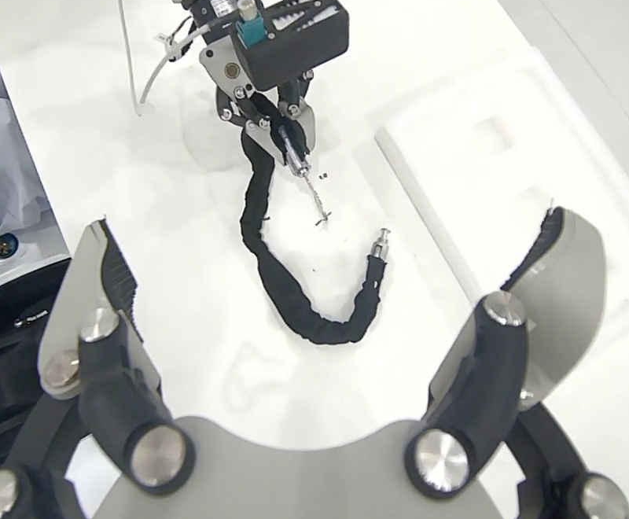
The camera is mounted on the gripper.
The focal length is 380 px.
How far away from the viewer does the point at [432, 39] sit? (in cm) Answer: I'd say 42.9cm.
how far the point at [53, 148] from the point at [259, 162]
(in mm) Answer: About 249mm, straight-line.
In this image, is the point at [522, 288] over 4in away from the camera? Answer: Nope.
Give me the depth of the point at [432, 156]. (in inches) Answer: Roughly 15.3in from the viewpoint.
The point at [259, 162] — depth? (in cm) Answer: It's roughly 40.6cm from the lens.
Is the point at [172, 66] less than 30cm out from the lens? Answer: Nope.
